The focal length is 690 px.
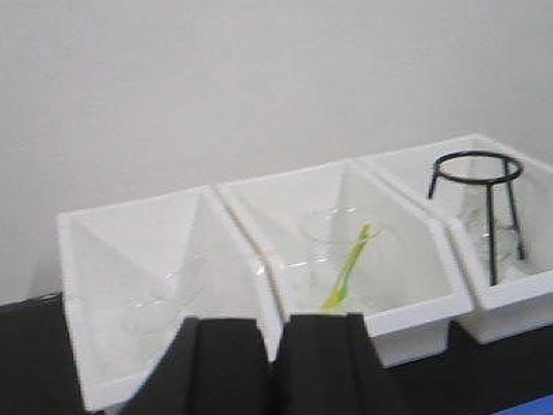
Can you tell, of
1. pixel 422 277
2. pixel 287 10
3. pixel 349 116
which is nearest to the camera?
pixel 422 277

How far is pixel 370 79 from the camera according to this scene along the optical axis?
786 millimetres

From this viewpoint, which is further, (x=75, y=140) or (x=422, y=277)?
(x=75, y=140)

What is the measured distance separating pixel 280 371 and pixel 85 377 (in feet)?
1.425

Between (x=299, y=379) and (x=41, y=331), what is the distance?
649 mm

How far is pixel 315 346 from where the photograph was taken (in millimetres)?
103

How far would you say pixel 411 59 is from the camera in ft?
2.603

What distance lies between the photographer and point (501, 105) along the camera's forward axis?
85.4 cm

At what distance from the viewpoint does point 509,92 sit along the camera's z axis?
2.793 feet

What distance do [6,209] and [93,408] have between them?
29.8 centimetres

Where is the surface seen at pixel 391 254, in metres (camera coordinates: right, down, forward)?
(0.106, 0.044, 0.634)

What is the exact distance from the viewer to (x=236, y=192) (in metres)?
0.710

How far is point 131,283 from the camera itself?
27.58 inches

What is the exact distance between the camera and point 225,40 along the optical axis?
0.718m

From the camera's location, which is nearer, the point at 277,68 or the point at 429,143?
the point at 277,68

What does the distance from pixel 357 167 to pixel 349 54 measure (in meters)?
0.134

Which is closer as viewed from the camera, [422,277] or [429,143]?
[422,277]

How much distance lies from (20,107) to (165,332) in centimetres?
27.0

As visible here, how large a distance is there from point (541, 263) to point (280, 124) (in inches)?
12.20

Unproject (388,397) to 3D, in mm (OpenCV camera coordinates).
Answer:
(15, 26, 94)

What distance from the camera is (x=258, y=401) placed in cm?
9.5

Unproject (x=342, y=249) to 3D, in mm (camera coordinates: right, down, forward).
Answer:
(57, 36, 600)

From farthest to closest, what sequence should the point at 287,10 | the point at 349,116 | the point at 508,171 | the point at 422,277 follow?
the point at 349,116, the point at 287,10, the point at 508,171, the point at 422,277
